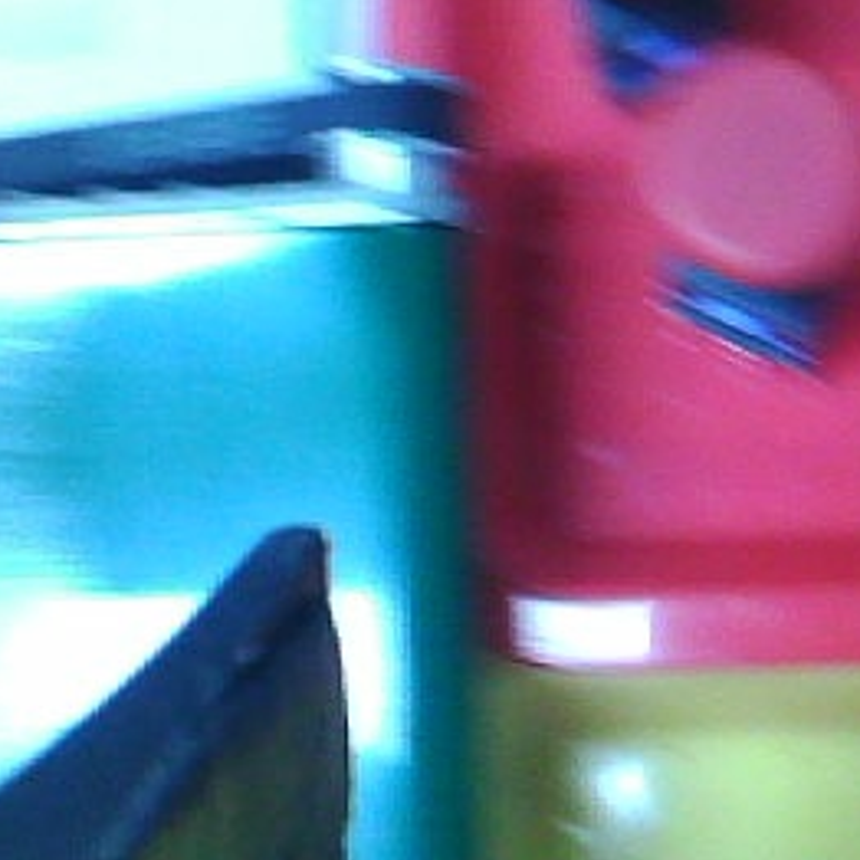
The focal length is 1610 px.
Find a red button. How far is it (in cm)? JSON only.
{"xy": [763, 165], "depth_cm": 25.3}
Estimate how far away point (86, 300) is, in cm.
26.3
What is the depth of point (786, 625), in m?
0.281
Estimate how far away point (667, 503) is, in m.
0.316
